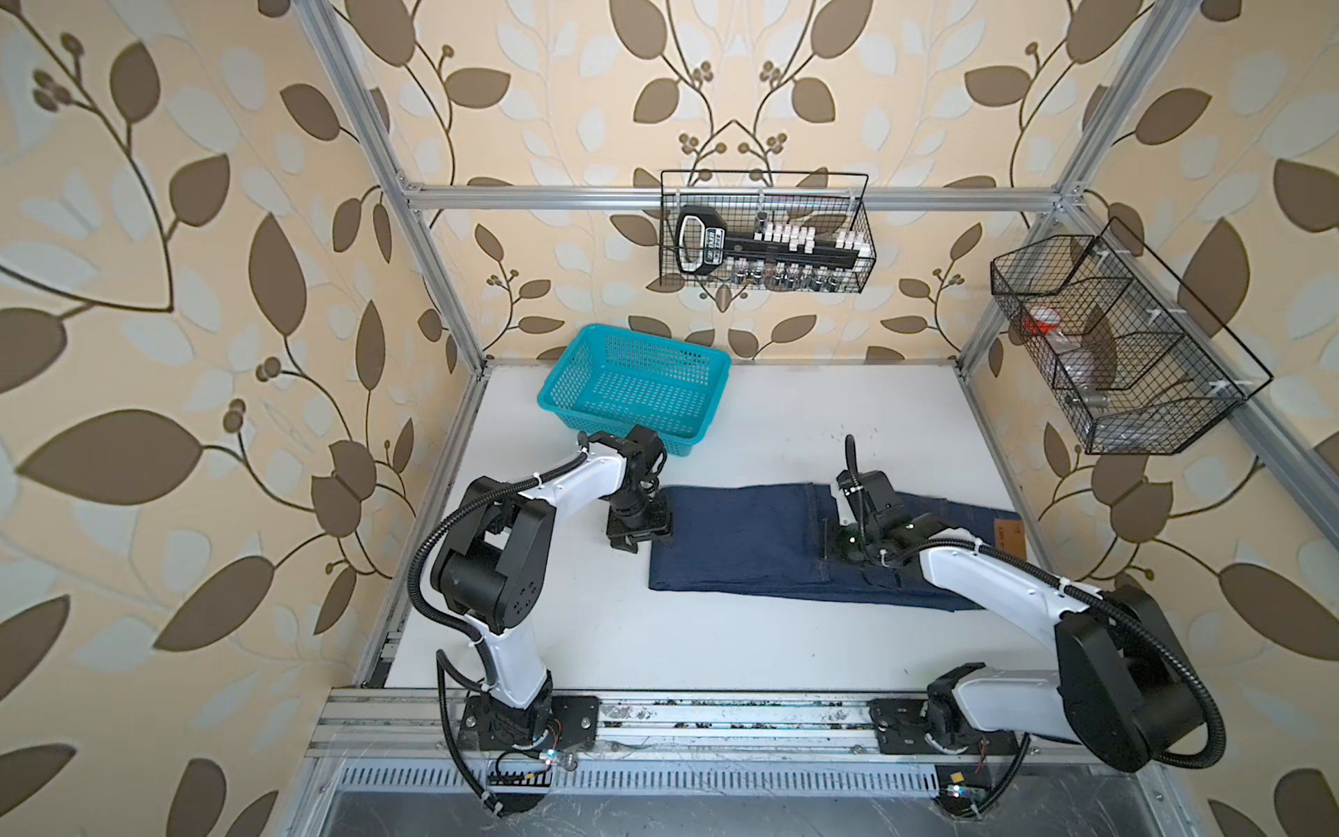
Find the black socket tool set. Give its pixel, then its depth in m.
(766, 254), 0.860 m
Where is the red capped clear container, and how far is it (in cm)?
(1044, 319), 82.3 cm
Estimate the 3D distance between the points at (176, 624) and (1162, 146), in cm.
140.2
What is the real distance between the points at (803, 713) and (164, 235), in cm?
98.9
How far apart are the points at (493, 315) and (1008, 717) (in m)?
1.145
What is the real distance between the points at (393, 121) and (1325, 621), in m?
1.409
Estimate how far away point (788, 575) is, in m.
0.886
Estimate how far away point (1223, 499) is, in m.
0.667
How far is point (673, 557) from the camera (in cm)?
90.5
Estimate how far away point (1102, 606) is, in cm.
46.5
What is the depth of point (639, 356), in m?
1.167
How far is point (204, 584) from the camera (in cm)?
58.0
